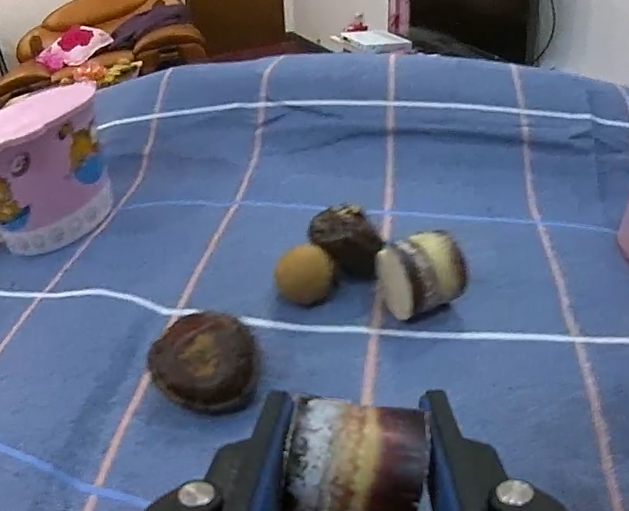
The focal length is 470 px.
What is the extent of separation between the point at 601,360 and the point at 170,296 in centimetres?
20.1

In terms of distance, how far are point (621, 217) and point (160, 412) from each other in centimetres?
28.4

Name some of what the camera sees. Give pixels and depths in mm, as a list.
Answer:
- blue checked cloth [446, 162]: 292 mm

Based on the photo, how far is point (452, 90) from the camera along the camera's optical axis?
0.992 ft

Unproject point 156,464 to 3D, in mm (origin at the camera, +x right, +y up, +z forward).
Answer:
(-58, -73, 149)

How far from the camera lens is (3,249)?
276 mm

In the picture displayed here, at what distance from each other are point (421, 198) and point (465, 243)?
0.048 meters

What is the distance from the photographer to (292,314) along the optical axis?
208 millimetres

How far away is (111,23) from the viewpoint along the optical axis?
10.076 feet

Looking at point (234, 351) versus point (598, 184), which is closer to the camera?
point (234, 351)

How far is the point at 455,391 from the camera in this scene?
169mm

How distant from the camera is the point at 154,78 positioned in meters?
0.361

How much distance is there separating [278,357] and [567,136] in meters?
0.239

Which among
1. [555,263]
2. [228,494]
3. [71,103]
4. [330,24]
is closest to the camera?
[228,494]

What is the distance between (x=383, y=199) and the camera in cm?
27.9

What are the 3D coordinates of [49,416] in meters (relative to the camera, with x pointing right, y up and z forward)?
(-0.110, -0.063, 0.162)

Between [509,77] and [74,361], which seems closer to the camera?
[74,361]

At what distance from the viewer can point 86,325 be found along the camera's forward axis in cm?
20.5
